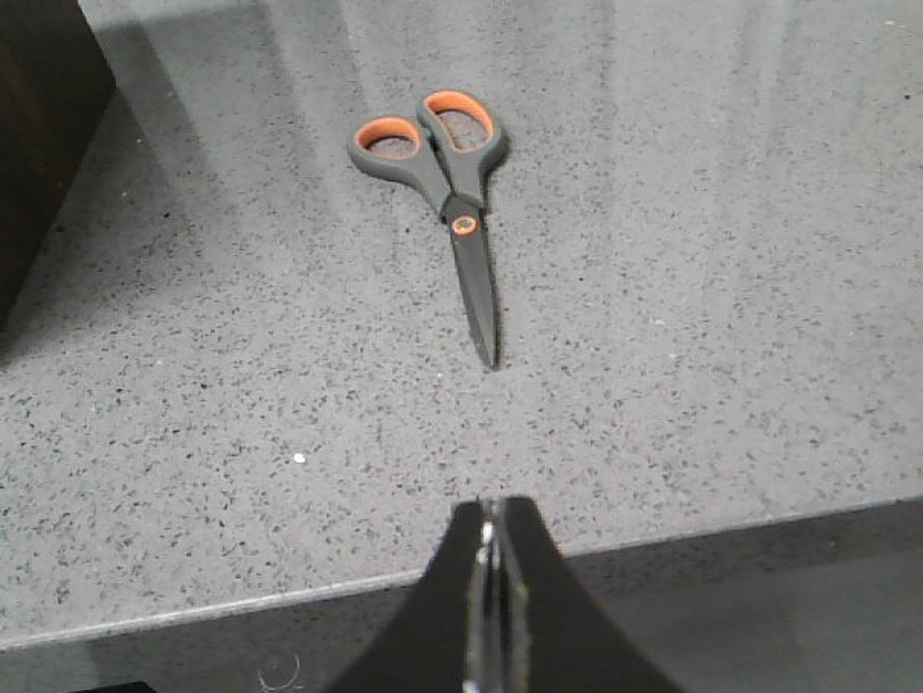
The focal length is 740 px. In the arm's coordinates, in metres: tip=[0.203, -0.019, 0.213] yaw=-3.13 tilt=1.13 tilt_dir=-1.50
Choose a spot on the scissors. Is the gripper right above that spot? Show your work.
Scissors: pixel (455, 191)
Going straight down, the gripper lands: below the picture
Error right in the picture ≈ -0.027 m
Error up in the picture ≈ 0.241 m
Picture right, in the arm's axes = (cos(yaw), sin(yaw)) = (cos(-3.13), sin(-3.13)) = (-1.000, -0.012)
Picture up, in the arm's axes = (-sin(yaw), cos(yaw)) = (0.012, -1.000)
Move = error right * picture right + error up * picture up = -0.027 * (-1.000, -0.012) + 0.241 * (0.012, -1.000) = (0.030, -0.241) m
Target = tip + move = (0.203, -0.019) + (0.030, -0.241) = (0.233, -0.260) m
Length of the move = sqrt(0.030^2 + (-0.241)^2) = 0.243 m
Lined up (within 0.02 m)? 0.243 >= 0.02, so no
